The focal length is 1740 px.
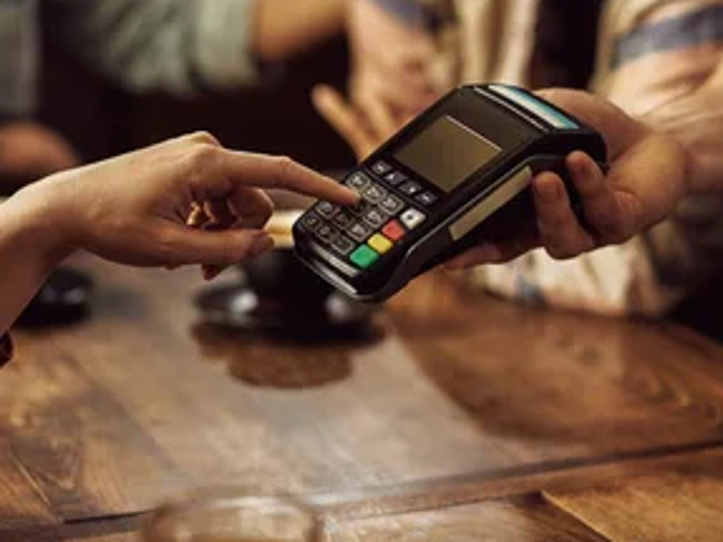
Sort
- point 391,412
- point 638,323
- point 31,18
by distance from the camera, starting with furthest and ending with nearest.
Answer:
point 31,18
point 638,323
point 391,412

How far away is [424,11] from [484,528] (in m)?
1.44

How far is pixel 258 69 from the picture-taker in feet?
9.80

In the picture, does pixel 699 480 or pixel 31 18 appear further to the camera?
pixel 31 18

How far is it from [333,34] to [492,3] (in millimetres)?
556

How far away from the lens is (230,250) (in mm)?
1276

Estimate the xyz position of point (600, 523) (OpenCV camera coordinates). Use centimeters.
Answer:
(18, 19, 128)

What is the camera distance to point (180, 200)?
1.28 meters

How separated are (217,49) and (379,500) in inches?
68.4

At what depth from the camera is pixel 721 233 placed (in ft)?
7.03

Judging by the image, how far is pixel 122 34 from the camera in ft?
9.89

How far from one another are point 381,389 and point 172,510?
77cm

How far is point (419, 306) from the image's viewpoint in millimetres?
1912

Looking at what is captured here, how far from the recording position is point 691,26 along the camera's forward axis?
2.10 metres

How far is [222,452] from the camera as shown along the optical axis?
57.1 inches

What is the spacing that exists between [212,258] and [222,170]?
0.22 ft

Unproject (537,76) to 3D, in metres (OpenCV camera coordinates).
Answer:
(0.24, -0.26, 2.35)

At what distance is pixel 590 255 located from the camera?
1.92 m

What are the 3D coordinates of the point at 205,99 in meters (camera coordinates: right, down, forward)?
(-0.34, -0.37, 3.80)

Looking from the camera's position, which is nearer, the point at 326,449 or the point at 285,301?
the point at 326,449

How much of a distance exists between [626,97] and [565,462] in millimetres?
788

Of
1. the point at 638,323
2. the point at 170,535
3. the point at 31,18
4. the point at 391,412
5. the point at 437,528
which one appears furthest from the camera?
the point at 31,18
